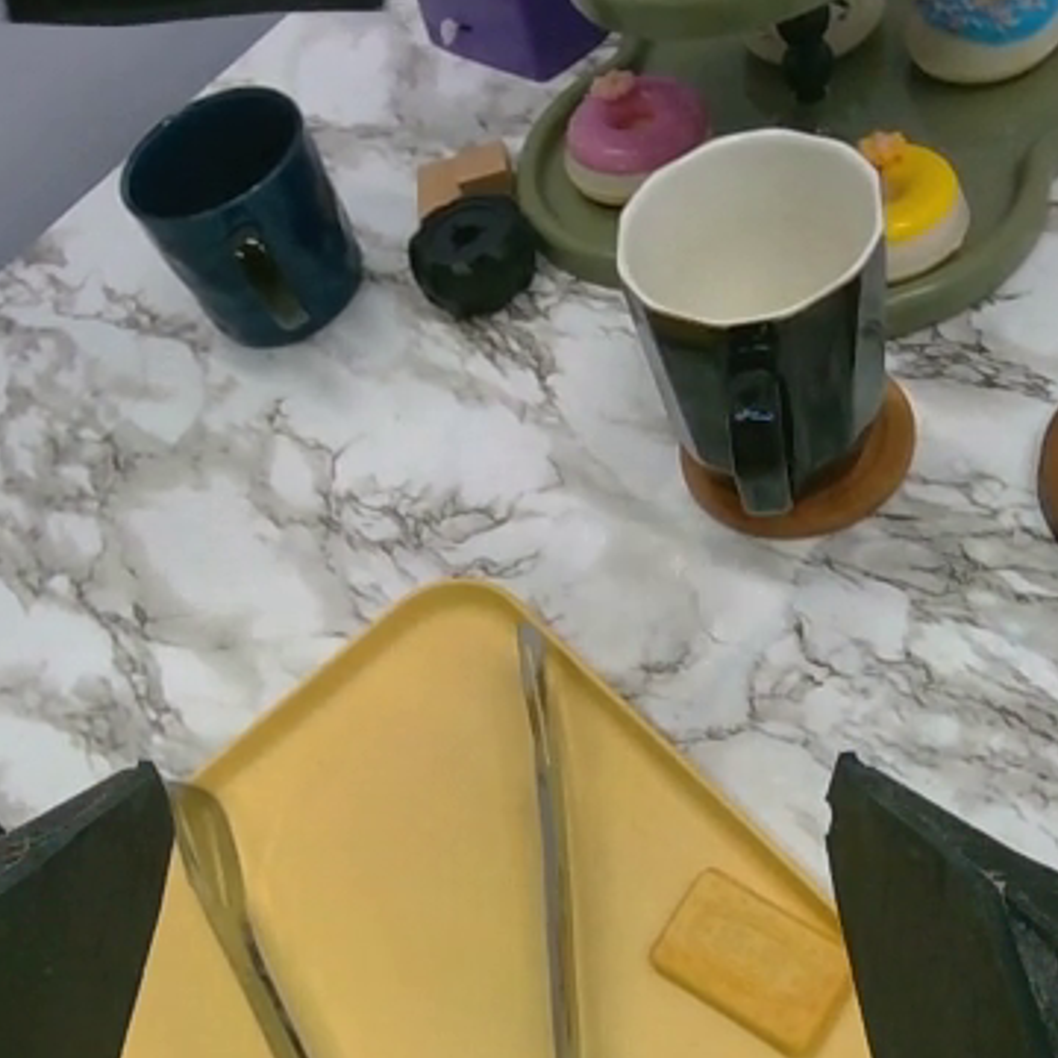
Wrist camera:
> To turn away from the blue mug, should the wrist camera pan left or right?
Right.
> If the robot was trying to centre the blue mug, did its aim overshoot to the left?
No.
